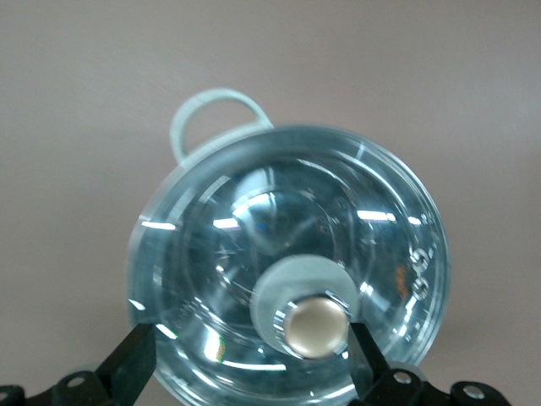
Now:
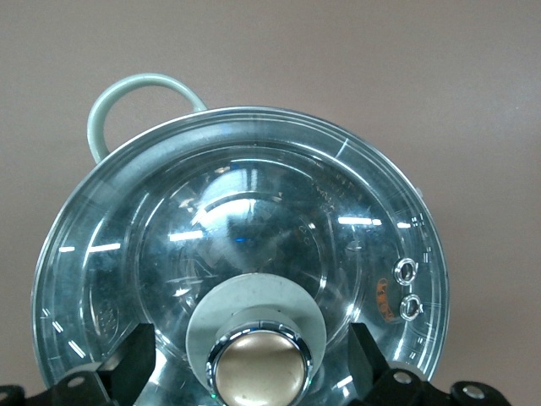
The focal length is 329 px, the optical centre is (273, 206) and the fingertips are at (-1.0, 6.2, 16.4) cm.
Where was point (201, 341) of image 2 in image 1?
[268, 304]
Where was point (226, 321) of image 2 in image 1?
[288, 290]
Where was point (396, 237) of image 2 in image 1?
[408, 230]
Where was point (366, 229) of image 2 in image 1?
[380, 224]
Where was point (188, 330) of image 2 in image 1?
[257, 295]
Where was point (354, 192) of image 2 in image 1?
[372, 191]
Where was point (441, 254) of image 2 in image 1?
[446, 247]
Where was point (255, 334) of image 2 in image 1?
[313, 299]
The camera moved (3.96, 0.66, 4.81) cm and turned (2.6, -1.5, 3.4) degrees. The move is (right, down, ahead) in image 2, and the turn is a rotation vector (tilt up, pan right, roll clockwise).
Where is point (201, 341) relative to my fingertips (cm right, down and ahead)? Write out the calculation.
In image 1: (268, 304)
Lens distortion: small
Corrected for the turn = (268, 304) rotated by (-2.6, 1.5, -3.4) degrees = (283, 320)
Shift in x = 283 - 201 = 82 px
Pixels from centre = 283 - 273 = 10 px
Depth = (focal length * move right - pixels from centre * move ahead) / shift = (329 * 3.96 - 10 * 4.81) / 82 = (1302.84 - 48.1) / 82 = 1254.74 / 82 = 15.3 cm
Right of the camera = (x - centre x) * depth / focal length = (201 - 273) * 15.3 / 329 = -3.3 cm
Down from the camera = (y - centre y) * depth / focal length = (341 - 206) * 15.3 / 329 = 6.3 cm
From the fingertips = (right, down, depth) - fingertips = (-3.3, 6.3, 15.3) - (-1.0, 6.2, 16.4) = (-2.3, 0.1, -1.1) cm
Would closing now pinch that exact spot? maybe
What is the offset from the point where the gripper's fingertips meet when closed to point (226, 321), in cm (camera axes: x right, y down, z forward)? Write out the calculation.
In image 1: (288, 290)
Lens distortion: small
Corrected for the turn = (288, 290) rotated by (-2.6, 1.5, -3.4) degrees = (302, 305)
Shift in x = 302 - 226 = 76 px
Pixels from centre = 302 - 273 = 29 px
Depth = (focal length * move right - pixels from centre * move ahead) / shift = (329 * 3.96 - 29 * 4.81) / 76 = (1302.84 - 139.49) / 76 = 1163.35 / 76 = 15.3 cm
Right of the camera = (x - centre x) * depth / focal length = (226 - 273) * 15.3 / 329 = -2.2 cm
Down from the camera = (y - centre y) * depth / focal length = (321 - 206) * 15.3 / 329 = 5.3 cm
From the fingertips = (right, down, depth) - fingertips = (-2.2, 5.3, 15.3) - (-1.0, 6.2, 16.4) = (-1.2, -0.9, -1.1) cm
Would closing now pinch that exact spot? yes
